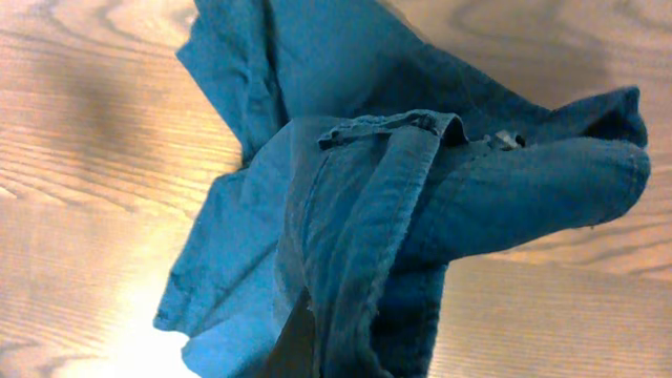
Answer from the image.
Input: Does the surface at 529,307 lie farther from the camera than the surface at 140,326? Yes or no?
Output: No
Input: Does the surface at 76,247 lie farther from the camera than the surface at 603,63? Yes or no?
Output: Yes
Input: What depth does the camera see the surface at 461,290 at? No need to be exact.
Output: Approximately 366mm
